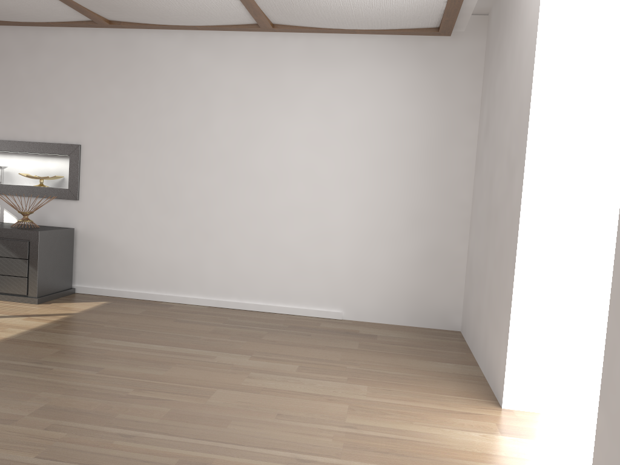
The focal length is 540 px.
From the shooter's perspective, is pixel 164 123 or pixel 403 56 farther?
pixel 164 123

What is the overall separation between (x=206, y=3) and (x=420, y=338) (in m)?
2.93

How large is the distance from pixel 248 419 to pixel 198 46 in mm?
3413

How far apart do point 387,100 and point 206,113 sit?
62.1 inches

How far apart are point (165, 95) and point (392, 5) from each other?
2.23 meters

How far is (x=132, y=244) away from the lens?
490 cm

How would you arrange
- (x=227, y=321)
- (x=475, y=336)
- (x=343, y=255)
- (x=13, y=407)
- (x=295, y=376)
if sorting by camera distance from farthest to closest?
(x=343, y=255) > (x=227, y=321) > (x=475, y=336) > (x=295, y=376) > (x=13, y=407)

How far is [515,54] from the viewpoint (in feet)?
10.4

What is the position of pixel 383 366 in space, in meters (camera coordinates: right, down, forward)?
(0.47, 0.85, 3.40)

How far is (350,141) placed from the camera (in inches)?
179

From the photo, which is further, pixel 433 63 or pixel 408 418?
pixel 433 63

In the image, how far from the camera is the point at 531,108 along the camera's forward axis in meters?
2.72

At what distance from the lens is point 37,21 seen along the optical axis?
15.0 feet

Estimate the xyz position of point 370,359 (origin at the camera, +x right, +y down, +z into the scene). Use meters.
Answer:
(0.40, 0.84, 3.53)

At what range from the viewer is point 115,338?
11.9ft

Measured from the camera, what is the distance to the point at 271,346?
12.1 feet

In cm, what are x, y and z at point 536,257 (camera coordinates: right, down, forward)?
(116, 13, 276)

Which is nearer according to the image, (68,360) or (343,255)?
(68,360)

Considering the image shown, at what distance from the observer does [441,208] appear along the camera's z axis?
4472 mm

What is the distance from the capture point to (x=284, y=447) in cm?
222

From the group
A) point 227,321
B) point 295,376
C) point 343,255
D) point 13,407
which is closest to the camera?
point 13,407

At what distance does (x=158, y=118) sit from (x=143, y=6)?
3.71 feet

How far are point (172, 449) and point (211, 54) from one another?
3529 millimetres
